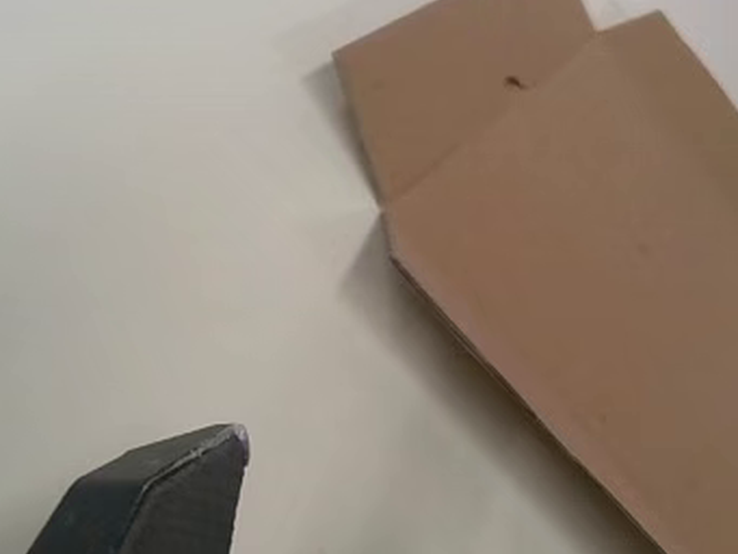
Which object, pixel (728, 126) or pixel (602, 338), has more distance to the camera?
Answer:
Pixel (728, 126)
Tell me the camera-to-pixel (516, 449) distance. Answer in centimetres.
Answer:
17.9 centimetres
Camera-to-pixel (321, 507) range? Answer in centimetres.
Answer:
14.6 centimetres
